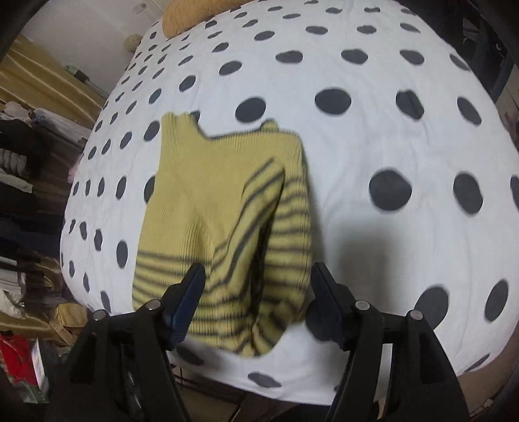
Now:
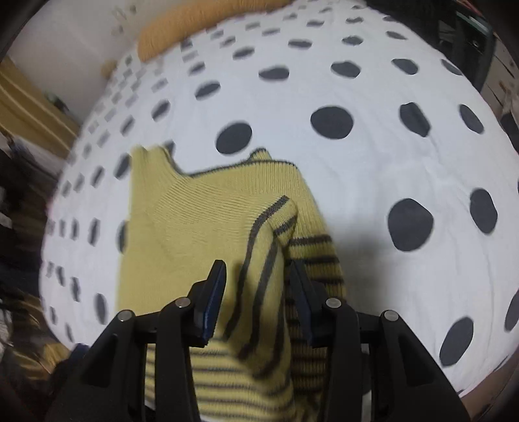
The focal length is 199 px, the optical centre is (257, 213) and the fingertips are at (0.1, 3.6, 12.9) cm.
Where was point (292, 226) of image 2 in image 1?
[284, 186]
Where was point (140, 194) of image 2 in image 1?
[168, 153]
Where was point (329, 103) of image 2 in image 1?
[333, 85]
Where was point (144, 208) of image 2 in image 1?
[170, 165]
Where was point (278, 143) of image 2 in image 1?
[286, 116]
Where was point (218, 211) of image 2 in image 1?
[230, 170]
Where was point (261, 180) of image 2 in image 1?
[267, 146]
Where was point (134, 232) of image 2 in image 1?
[160, 186]
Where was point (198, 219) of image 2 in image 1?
[214, 176]
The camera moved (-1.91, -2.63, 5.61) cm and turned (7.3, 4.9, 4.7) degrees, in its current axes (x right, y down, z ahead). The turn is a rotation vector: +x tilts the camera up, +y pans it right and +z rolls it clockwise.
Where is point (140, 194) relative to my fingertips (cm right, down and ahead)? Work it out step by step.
Same point in image 1: (168, 153)
Lens distortion: too large to triangulate
Depth by eye ~ 25.8 cm
Right of the camera ~ -17.3 cm
Down from the camera ~ -2.8 cm
Offset = (right, down, depth) - fingertips = (-17.3, -2.8, 25.8) - (0.1, 3.6, 12.9) = (-17.4, -6.4, 12.9) cm
Between the fingers? no
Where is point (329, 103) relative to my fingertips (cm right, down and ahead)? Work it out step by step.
Same point in image 1: (333, 85)
Lens distortion: too large to triangulate
Depth by eye ~ 25.5 cm
Right of the camera ~ 10.9 cm
Down from the camera ~ -16.7 cm
Offset = (right, down, depth) - fingertips = (10.9, -16.7, 25.5) - (0.1, 3.6, 12.9) = (10.8, -20.3, 12.6) cm
Between the fingers? no
